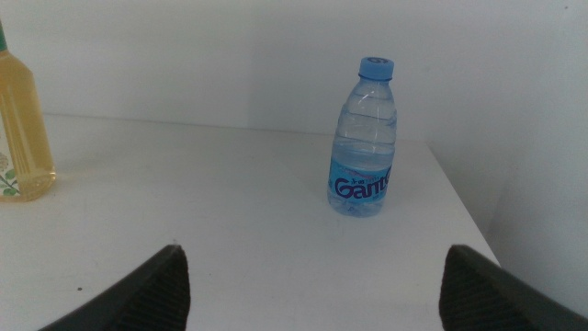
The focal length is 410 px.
In this picture, the tea bottle @ (19,138) is left of the gripper or right? -> Left.
depth from camera for the tea bottle @ (19,138) -> 398 millimetres.
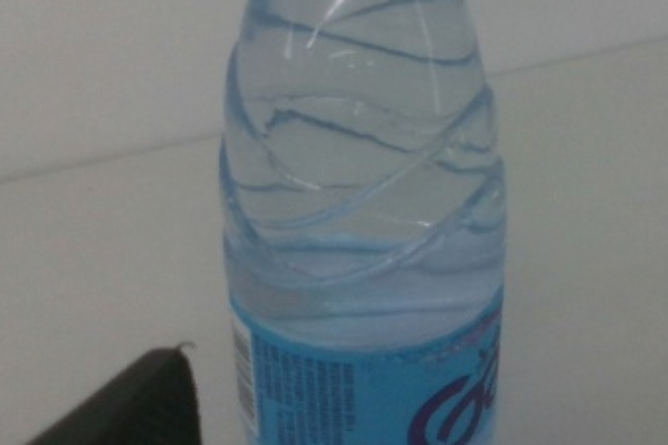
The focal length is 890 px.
In this picture, the bottle @ (368,218) is left of the gripper or right? -> Left.
depth from camera for the bottle @ (368,218) -> 181 millimetres.
